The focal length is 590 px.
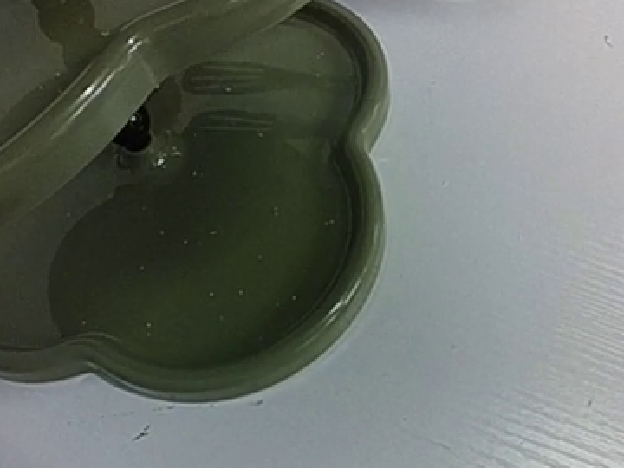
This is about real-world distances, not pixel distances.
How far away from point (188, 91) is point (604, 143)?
9.10 inches

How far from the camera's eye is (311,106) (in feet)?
1.014

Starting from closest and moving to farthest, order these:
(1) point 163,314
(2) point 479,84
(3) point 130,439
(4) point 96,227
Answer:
(3) point 130,439
(1) point 163,314
(4) point 96,227
(2) point 479,84

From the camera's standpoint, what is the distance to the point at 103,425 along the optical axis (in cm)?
24.0

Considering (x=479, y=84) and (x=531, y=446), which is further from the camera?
(x=479, y=84)

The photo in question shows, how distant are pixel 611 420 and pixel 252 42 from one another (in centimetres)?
27.9

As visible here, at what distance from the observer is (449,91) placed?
310 mm

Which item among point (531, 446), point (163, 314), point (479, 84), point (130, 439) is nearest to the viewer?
point (531, 446)

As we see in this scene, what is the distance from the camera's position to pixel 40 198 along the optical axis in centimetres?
13.8

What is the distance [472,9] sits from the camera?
0.343 meters

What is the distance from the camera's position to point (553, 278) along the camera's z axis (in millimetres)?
250

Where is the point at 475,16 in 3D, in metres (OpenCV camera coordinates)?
(0.101, -0.136, 0.340)

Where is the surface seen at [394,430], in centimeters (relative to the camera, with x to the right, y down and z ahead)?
(3.3, 7.9, 22.6)

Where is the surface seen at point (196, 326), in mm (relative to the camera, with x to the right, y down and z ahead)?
(-51, 40, 254)

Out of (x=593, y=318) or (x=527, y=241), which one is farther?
(x=527, y=241)

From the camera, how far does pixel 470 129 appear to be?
0.972ft

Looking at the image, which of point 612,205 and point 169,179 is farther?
point 169,179

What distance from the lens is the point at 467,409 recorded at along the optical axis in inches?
8.91

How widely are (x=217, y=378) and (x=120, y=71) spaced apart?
5.47 inches

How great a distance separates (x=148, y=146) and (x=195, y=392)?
0.134 m

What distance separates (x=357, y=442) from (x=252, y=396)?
1.91 inches

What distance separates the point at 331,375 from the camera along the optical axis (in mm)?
241

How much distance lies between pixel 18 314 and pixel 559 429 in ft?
0.843
